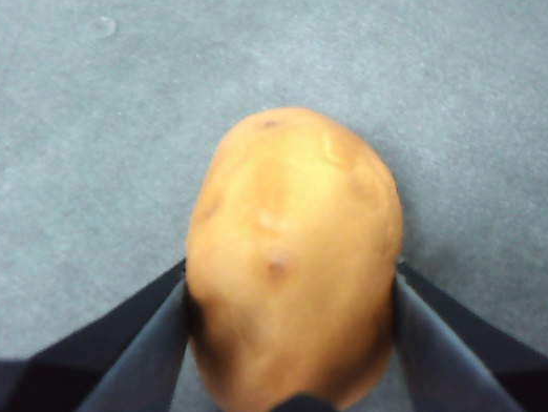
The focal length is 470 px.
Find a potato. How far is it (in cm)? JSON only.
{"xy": [294, 241], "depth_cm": 10.0}
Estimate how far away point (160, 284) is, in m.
0.112
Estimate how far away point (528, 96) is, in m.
0.190
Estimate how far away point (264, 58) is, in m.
0.203
